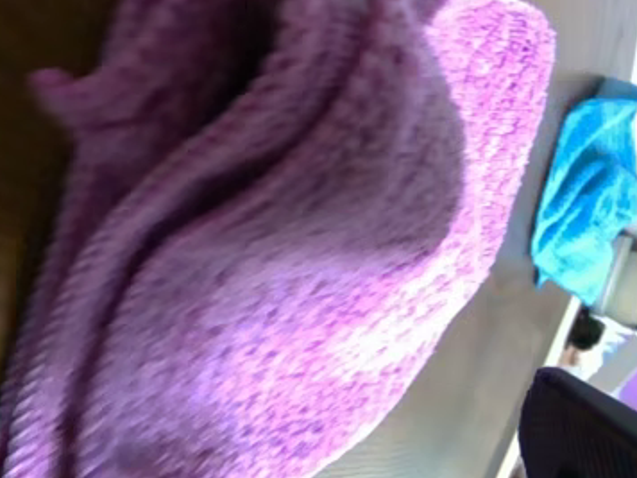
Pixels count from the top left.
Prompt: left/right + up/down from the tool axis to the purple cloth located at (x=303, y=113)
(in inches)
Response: right 0.3 and up 2.0

